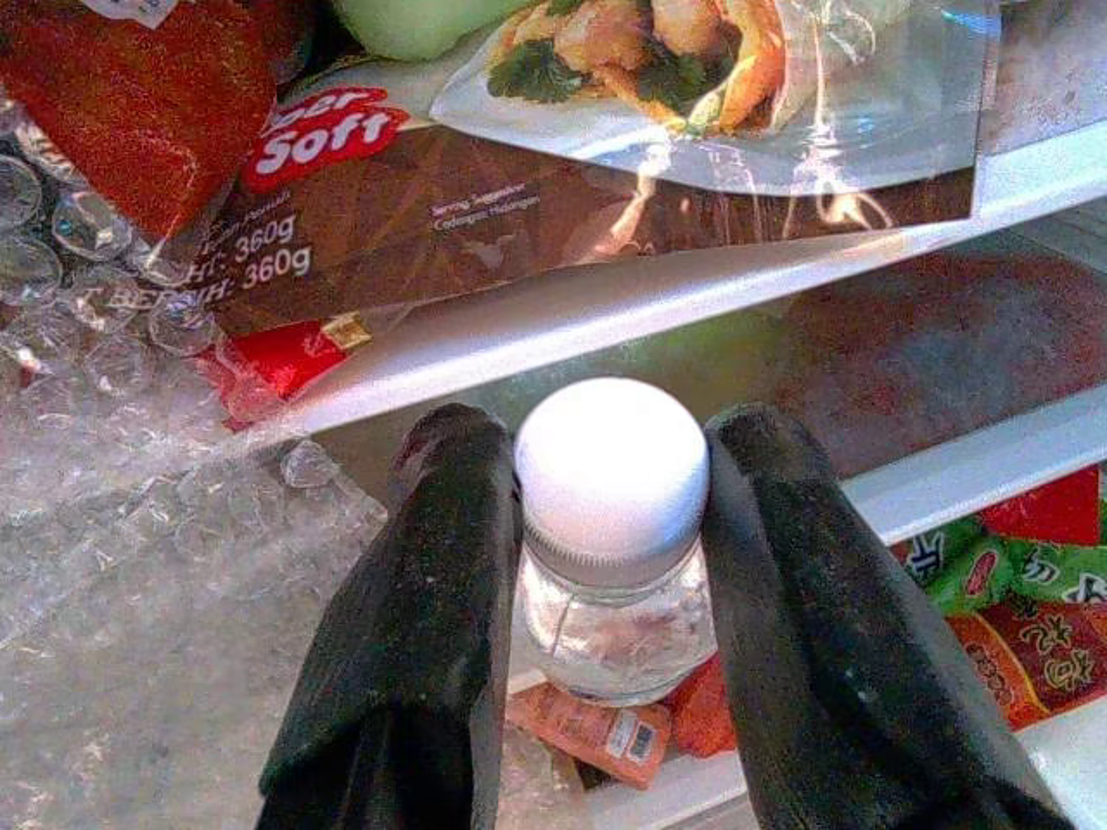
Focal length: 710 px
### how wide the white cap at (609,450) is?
2.4 centimeters

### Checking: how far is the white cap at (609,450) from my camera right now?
9.3 centimeters

